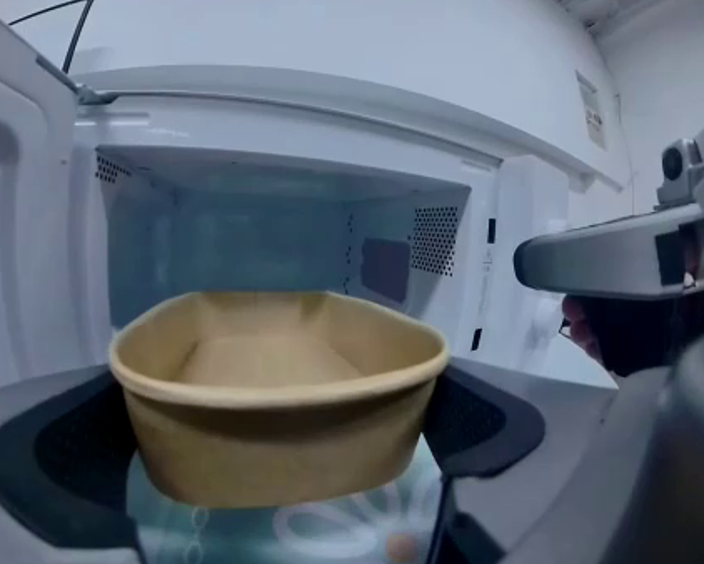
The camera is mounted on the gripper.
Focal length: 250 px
Question: If you stretched a string from the spot at x=105, y=176 straight to the spot at x=471, y=174, how long would it be? A rough figure will do. Spell it out.
Answer: two hundred seventy-nine millimetres

Question: Say the depth of the spot at x=172, y=141. A rough figure will do. Spell it out.
Answer: one hundred two millimetres

Question: Distance of the spot at x=105, y=176 from camera < 200 millimetres?
Answer: yes

Question: What is the distance between the camera and the spot at x=471, y=174? A rough figure will do. Spell it out.
Answer: two hundred seven millimetres

Question: Of the spot at x=282, y=159 and the spot at x=461, y=219, which is a longer way from the camera?
Answer: the spot at x=461, y=219

Question: the depth at the spot at x=105, y=262? A rough figure will do. Spell it out.
Answer: one hundred fifteen millimetres

